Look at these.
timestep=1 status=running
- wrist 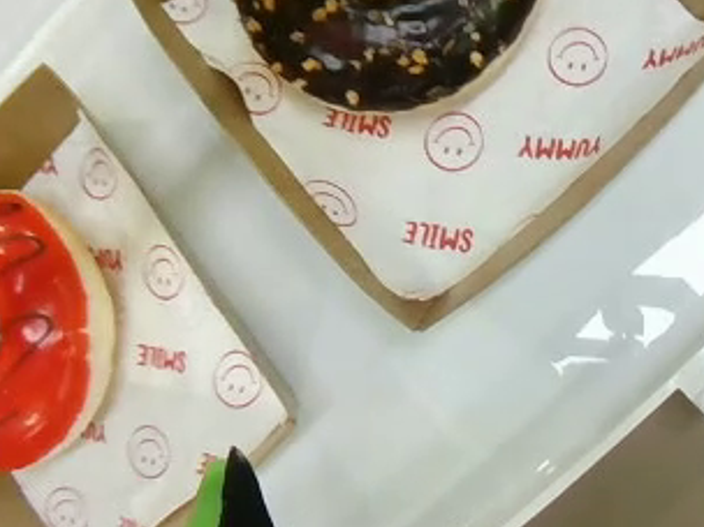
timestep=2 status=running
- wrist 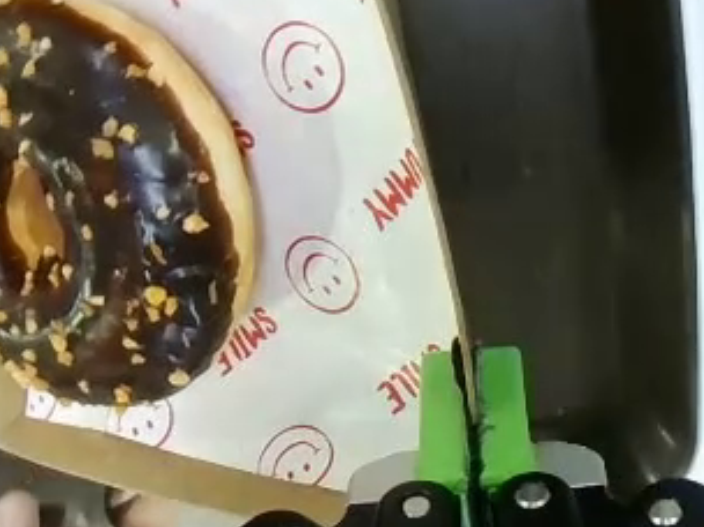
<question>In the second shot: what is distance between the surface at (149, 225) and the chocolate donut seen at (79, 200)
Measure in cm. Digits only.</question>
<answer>1.4</answer>
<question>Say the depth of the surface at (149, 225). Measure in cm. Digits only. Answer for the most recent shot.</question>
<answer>15.1</answer>
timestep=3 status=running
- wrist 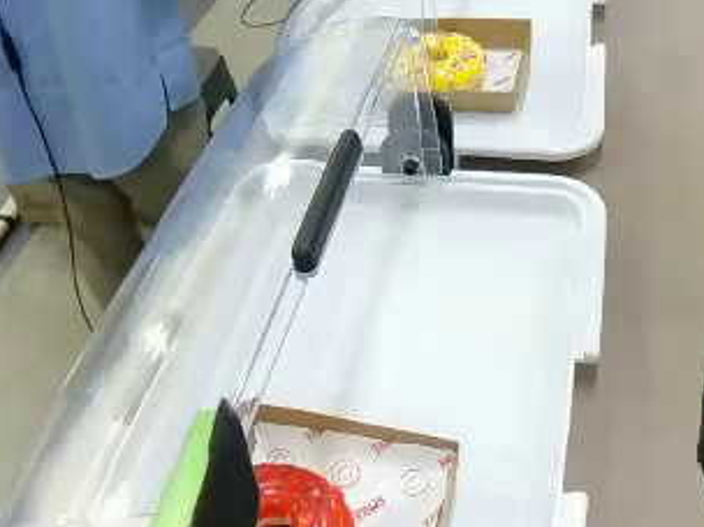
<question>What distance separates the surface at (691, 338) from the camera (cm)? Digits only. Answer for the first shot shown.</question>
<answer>21.9</answer>
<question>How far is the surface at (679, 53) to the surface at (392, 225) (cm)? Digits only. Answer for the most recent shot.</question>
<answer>37.9</answer>
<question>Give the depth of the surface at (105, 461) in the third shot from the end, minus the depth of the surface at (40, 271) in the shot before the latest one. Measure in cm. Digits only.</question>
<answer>10.5</answer>
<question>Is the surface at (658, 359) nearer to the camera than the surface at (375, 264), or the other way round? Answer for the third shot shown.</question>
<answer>surface at (658, 359)</answer>
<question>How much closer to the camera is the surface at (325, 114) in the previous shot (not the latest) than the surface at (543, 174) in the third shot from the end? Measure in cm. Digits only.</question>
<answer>7.5</answer>
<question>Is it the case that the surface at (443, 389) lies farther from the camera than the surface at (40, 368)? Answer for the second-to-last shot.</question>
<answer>No</answer>
